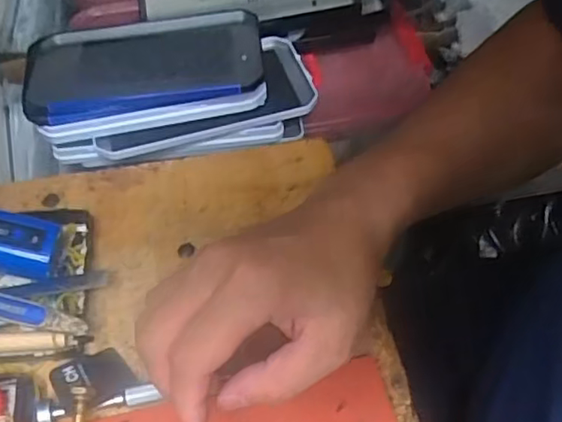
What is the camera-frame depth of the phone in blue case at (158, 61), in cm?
46.8
